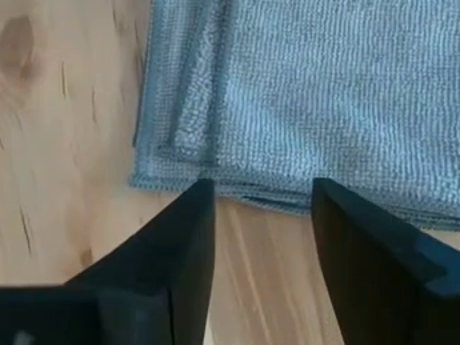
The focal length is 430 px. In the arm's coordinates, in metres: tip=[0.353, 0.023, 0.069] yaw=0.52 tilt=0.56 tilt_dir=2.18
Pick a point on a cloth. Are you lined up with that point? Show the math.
Cloth: at (343, 33)
Where the gripper would land: (261, 201)
Error right in the image ~ 0.035 m
Error up in the image ~ 0.067 m
Image right, in the arm's axes = (cos(yaw), sin(yaw)) = (cos(0.52), sin(0.52)) = (0.868, 0.497)
Image up, in the arm's axes = (-sin(yaw), cos(yaw)) = (-0.497, 0.868)
Move = error right * image right + error up * image up = 0.035 * (0.868, 0.497) + 0.067 * (-0.497, 0.868) = (-0.003, 0.076) m
Target = tip + move = (0.353, 0.023) + (-0.003, 0.076) = (0.350, 0.099) m
Distance to move = sqrt((-0.003)**2 + 0.076**2) = 0.076 m
Lined up (within 0.02 m)? 0.076 >= 0.02, so no
